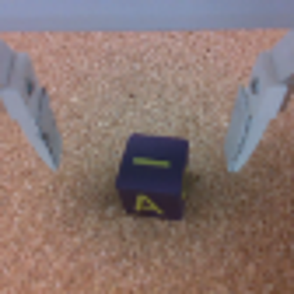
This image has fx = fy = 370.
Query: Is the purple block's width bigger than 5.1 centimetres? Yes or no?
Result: no
